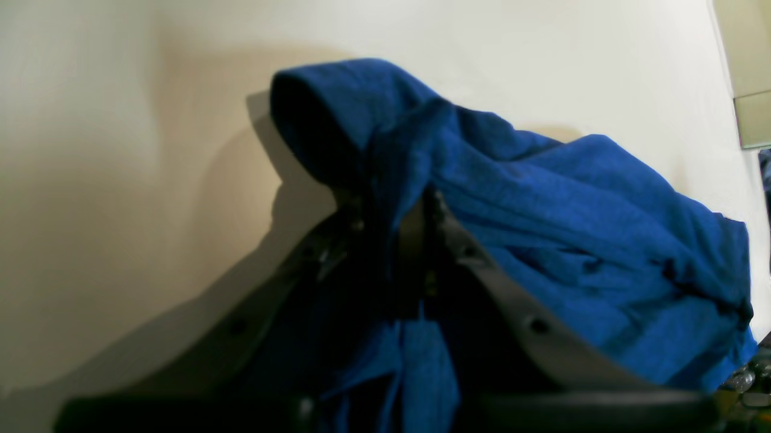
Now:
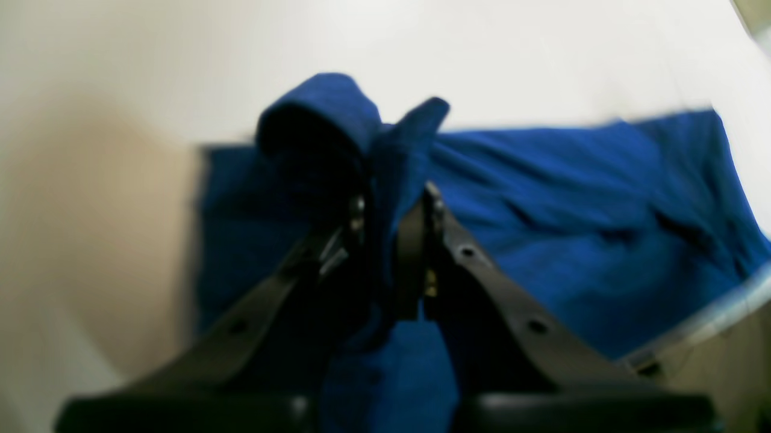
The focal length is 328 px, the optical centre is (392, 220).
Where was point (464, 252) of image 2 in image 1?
on the gripper
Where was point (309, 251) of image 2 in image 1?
on the gripper
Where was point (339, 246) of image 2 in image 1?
on the gripper
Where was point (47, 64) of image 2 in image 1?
out of view
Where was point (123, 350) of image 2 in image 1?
hidden
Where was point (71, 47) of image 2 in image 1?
out of view
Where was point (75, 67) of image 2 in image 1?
out of view
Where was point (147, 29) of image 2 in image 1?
out of view
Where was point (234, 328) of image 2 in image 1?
on the gripper
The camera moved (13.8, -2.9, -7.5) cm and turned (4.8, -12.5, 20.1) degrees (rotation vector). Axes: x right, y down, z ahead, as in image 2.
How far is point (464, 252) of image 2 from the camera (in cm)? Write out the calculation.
Same point in image 1: it moves with the camera, so can't triangulate
Depth by eye ≈ 8.7 cm
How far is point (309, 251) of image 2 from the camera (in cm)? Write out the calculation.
Same point in image 1: it moves with the camera, so can't triangulate
Depth by eye ≈ 8.7 cm
